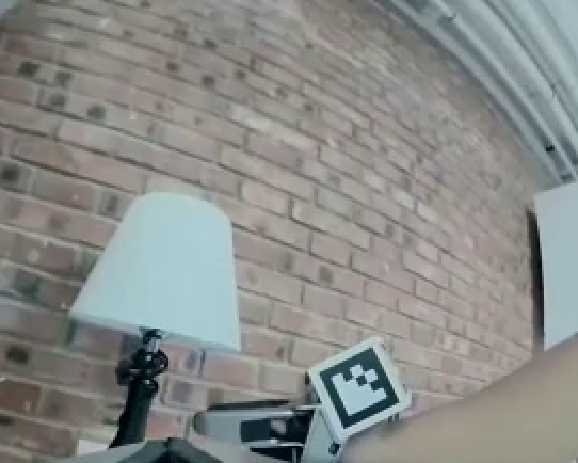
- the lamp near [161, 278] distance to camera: 0.30 m
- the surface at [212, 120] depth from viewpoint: 0.66 m
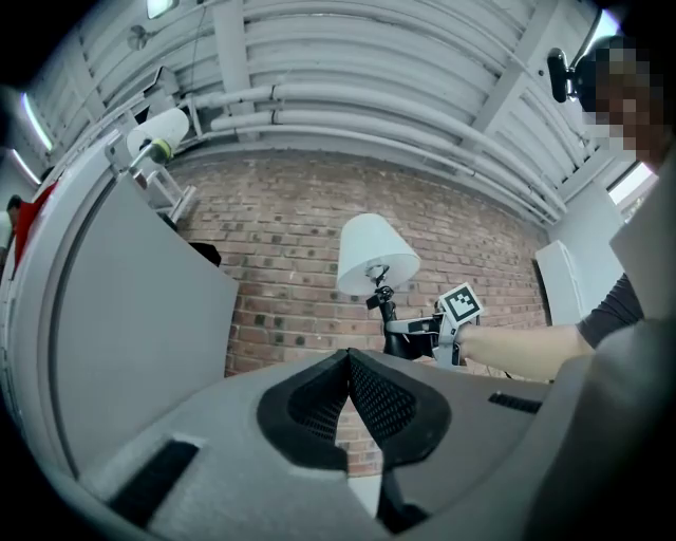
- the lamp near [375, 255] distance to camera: 0.34 m
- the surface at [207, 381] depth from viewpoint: 0.31 m
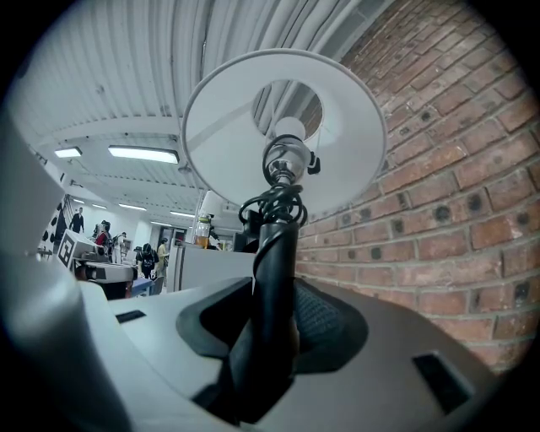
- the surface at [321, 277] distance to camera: 0.46 m
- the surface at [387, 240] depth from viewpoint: 0.26 m
